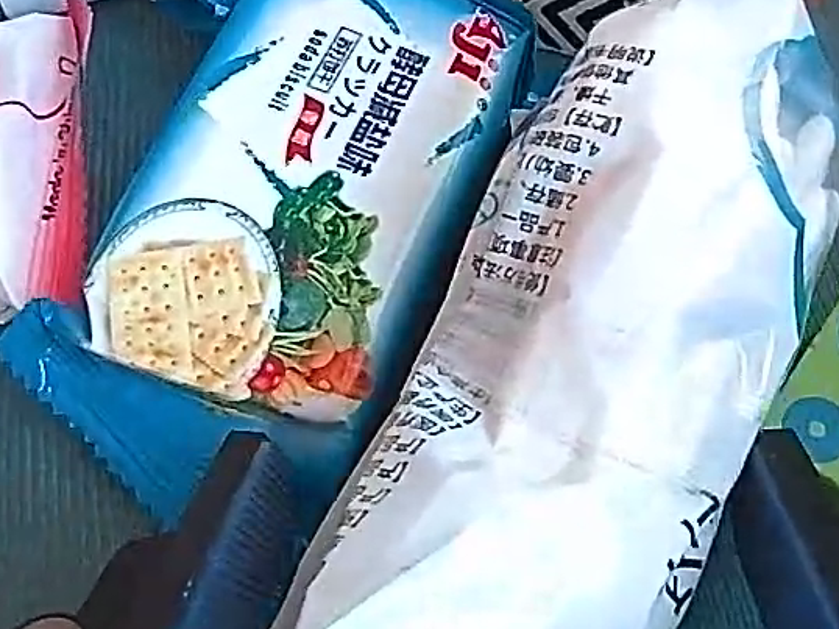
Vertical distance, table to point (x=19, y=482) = 0 mm
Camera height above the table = 132 mm
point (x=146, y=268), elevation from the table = 23 mm
